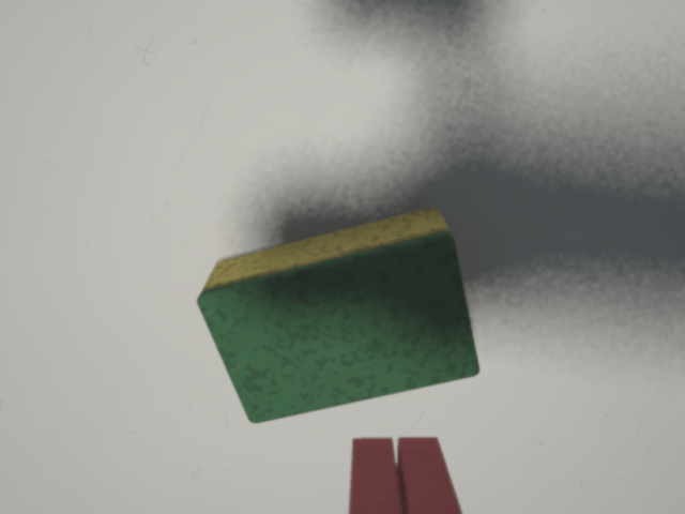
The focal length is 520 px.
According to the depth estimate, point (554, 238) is 22 centimeters from the camera.
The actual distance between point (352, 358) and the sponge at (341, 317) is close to 2 centimeters.
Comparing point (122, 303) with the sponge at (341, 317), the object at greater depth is point (122, 303).
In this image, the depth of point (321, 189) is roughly 21 centimeters.
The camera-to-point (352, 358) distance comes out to 21 centimeters.
